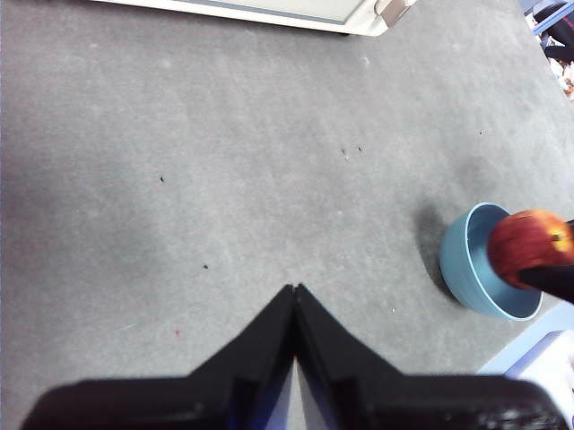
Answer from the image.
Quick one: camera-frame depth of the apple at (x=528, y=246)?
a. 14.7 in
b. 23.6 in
a.
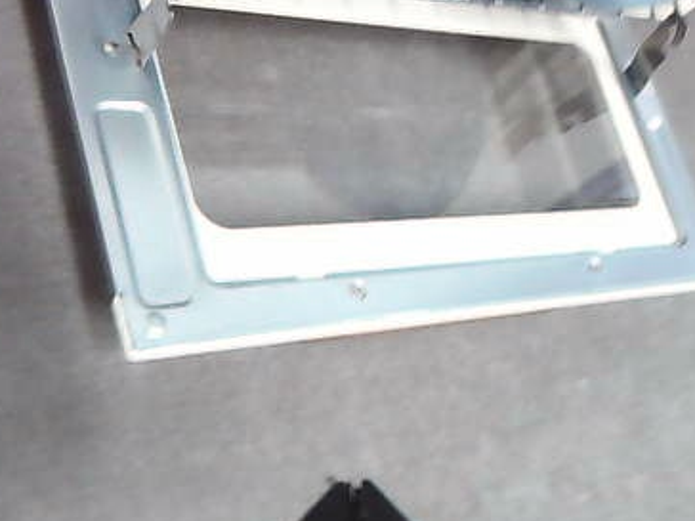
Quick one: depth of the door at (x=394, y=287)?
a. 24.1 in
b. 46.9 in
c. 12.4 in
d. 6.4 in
c.
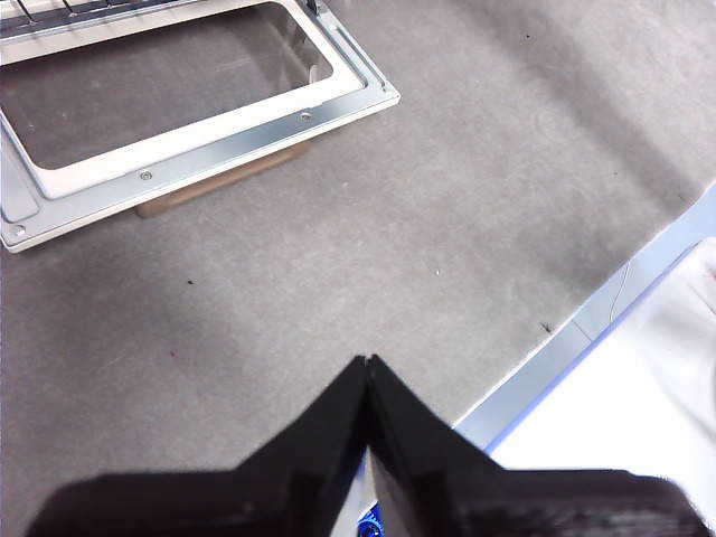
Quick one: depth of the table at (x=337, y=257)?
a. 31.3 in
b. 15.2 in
b.
